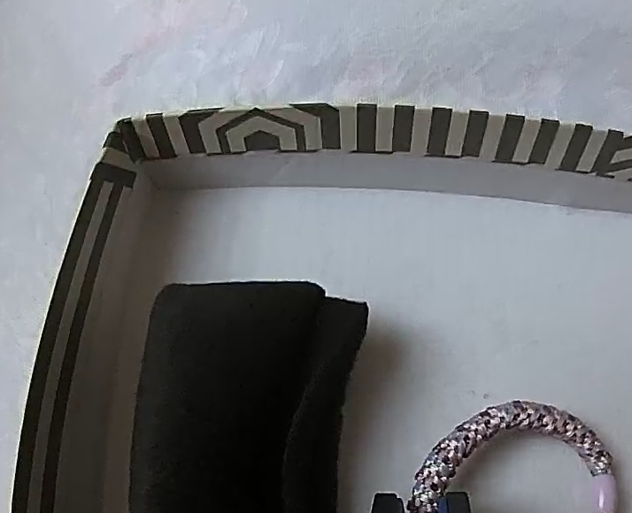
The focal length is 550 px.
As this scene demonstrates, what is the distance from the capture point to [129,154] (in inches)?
6.28

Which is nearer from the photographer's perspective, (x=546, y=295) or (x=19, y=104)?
(x=546, y=295)

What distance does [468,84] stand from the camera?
18.9cm

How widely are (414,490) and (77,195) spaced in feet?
0.495

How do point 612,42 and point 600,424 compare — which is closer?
point 600,424

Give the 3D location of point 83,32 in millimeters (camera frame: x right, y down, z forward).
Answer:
(-108, -105, 217)

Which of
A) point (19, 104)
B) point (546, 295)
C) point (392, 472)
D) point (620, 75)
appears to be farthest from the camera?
point (19, 104)

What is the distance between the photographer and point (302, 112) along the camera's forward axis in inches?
5.84

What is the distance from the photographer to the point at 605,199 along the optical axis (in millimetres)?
158

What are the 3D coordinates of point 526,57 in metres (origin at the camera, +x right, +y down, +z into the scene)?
(0.075, -0.079, 0.187)

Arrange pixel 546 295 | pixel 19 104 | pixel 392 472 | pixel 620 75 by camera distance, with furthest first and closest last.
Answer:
pixel 19 104, pixel 620 75, pixel 546 295, pixel 392 472

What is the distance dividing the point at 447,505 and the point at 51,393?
0.097m

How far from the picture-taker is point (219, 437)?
0.349ft

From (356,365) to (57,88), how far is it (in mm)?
178

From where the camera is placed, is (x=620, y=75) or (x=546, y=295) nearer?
(x=546, y=295)

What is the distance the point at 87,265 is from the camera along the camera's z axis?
0.137 meters

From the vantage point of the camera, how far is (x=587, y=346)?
13.9 centimetres

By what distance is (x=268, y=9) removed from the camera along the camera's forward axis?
0.667 feet

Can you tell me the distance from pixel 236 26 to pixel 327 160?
0.084 metres

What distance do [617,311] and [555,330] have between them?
0.022 meters

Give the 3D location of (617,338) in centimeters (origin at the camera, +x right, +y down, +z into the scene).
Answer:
(8.7, 2.2, 14.0)

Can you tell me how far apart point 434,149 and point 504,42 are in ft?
0.234

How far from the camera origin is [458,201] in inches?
6.55
